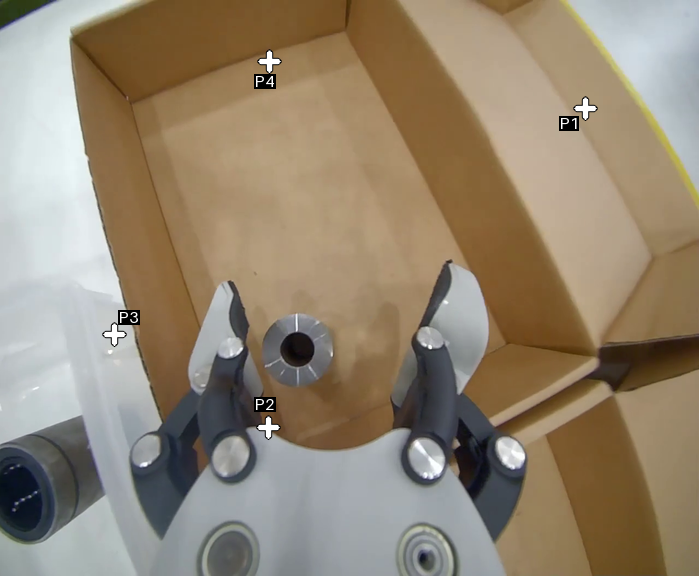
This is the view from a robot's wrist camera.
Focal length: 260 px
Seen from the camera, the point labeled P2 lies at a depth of 16.5 cm.
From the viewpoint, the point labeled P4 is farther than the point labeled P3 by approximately 10.7 cm.
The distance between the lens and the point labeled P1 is 23.2 cm.
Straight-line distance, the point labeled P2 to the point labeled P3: 10.5 cm.
